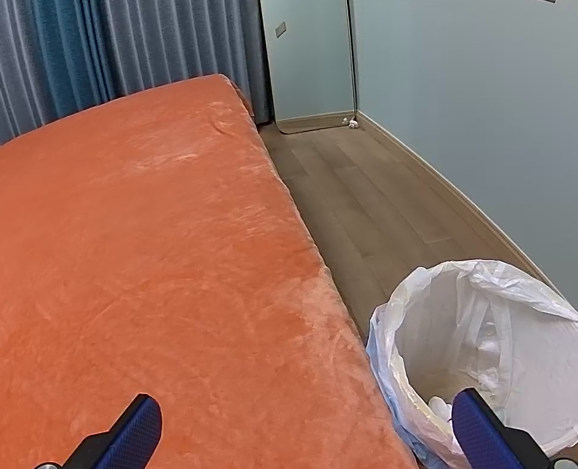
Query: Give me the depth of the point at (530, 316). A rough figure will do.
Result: 38 cm.
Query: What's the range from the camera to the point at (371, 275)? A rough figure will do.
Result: 113 cm.
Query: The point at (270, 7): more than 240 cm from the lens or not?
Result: No.
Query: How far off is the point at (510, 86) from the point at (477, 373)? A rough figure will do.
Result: 93 cm.
